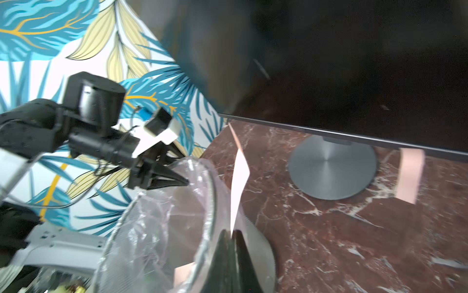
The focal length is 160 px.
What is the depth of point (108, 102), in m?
0.25
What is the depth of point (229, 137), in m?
0.78
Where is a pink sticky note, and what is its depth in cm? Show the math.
Pixel: (412, 159)
Opposite edges: (407, 201), (413, 148)
Span in the image = sqrt((413 - 407)^2 + (201 - 148)^2) = 53 px
Real span: about 6.8 cm
Depth = focal length * real span / span in the image = 160 * 6.8 / 53 = 20.5 cm
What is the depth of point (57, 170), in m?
0.57
